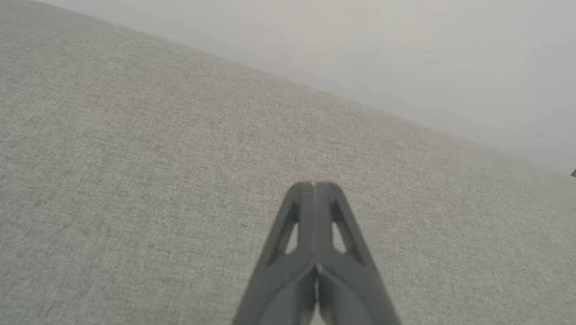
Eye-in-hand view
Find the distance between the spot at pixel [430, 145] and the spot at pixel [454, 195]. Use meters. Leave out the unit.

0.074

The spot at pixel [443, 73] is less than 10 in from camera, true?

no

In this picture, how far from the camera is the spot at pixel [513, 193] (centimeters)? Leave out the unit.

36.3

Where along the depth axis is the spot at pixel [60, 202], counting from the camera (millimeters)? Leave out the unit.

226

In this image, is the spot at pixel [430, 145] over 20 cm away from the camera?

yes

